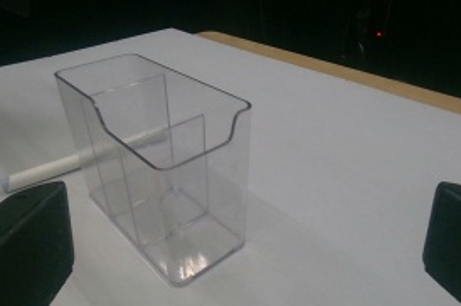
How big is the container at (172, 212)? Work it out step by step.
Actual size: about 15.1 cm
Opposite edges: (143, 57), (202, 271)
Apparent size = sqrt((202 - 143)^2 + (271 - 57)^2) = 222 px
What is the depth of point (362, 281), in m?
0.218
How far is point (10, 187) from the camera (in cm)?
29.8
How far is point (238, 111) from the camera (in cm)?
18.4
